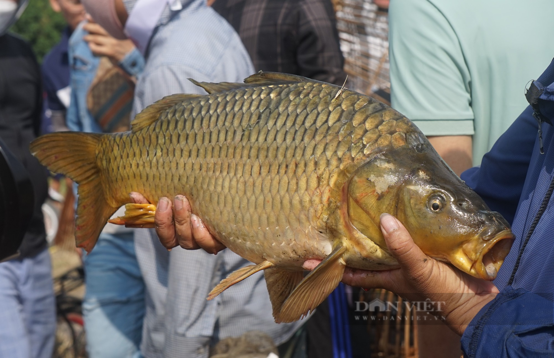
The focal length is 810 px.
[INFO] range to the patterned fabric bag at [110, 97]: 1.94 meters
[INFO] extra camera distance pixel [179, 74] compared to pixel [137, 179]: 0.31 meters
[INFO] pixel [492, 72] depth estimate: 1.22 meters
